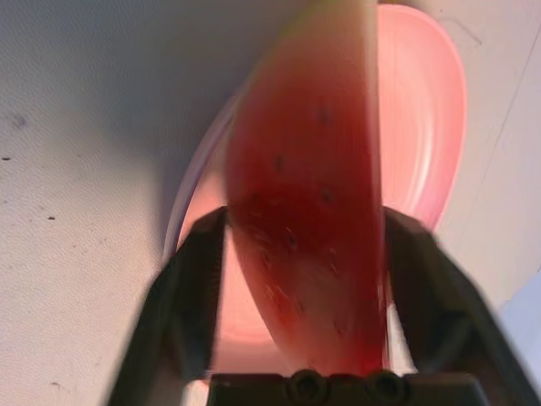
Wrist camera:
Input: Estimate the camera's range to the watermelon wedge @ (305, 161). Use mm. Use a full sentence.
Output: The range from the camera to the watermelon wedge @ (305, 161) is 90 mm.
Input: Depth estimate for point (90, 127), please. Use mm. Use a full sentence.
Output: Point (90, 127) is at a depth of 104 mm.
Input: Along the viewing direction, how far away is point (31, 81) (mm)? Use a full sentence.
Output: In this image, the depth of point (31, 81) is roughly 91 mm.
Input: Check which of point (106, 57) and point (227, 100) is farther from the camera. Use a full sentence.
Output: Out of point (106, 57) and point (227, 100), the one further from the camera is point (227, 100).
